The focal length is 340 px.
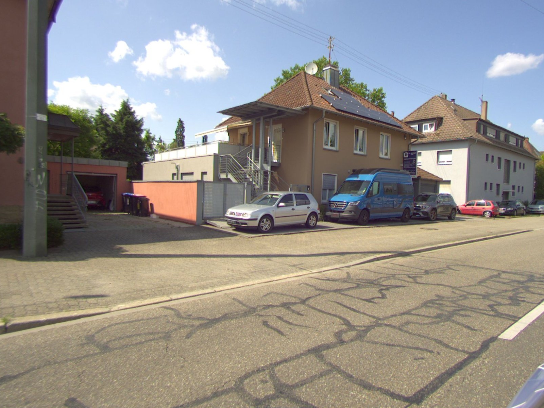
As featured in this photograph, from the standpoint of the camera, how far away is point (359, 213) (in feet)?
50.9

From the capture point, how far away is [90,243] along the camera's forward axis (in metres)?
8.98

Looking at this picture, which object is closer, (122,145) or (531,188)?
(531,188)

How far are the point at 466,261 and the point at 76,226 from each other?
11.9 metres

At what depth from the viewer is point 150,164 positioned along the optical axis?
25.2 metres

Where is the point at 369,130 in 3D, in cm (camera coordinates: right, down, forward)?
(601, -437, 2068)

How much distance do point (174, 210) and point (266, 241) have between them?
6452 millimetres

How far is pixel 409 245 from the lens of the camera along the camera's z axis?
1027 centimetres

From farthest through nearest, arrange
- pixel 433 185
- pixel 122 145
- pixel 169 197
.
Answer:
pixel 122 145
pixel 433 185
pixel 169 197

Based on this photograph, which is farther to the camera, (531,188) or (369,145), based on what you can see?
(531,188)

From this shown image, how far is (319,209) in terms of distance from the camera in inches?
547

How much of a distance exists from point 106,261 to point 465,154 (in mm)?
31881

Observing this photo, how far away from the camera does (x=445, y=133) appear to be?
31727mm

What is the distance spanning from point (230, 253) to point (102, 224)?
7.46 metres

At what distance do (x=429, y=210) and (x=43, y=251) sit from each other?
62.0 feet

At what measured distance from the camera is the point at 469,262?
817cm

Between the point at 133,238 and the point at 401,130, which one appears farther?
the point at 401,130

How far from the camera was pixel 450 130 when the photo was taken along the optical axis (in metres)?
31.6

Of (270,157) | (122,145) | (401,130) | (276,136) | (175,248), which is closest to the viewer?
(175,248)

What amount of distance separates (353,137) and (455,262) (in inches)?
499

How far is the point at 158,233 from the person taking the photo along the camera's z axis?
11143mm

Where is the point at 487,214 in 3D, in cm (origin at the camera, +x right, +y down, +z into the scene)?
(1771, 82, 2744)

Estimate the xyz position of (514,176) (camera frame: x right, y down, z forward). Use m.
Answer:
(27.51, -3.01, 37.85)
